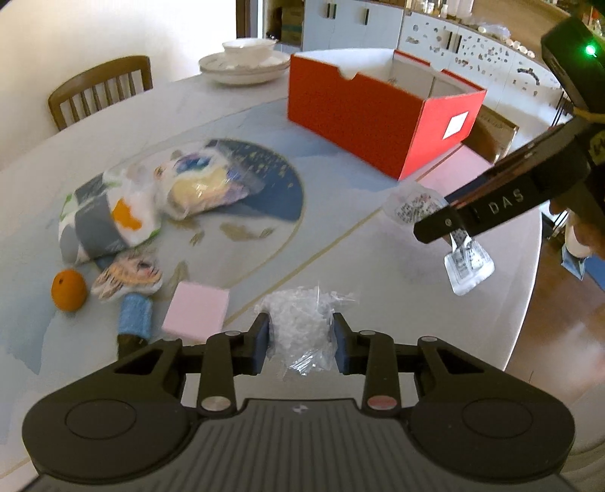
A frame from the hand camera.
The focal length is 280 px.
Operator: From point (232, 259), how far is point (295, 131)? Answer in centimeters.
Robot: 22.8
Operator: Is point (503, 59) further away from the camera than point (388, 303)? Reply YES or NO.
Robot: YES.
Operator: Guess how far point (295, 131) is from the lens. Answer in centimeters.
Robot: 36.8
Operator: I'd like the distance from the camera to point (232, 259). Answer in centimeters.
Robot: 22.8
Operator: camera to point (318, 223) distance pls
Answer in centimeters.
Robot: 25.9
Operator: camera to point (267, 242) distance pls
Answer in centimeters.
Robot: 24.1
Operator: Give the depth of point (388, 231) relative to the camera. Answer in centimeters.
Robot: 25.9
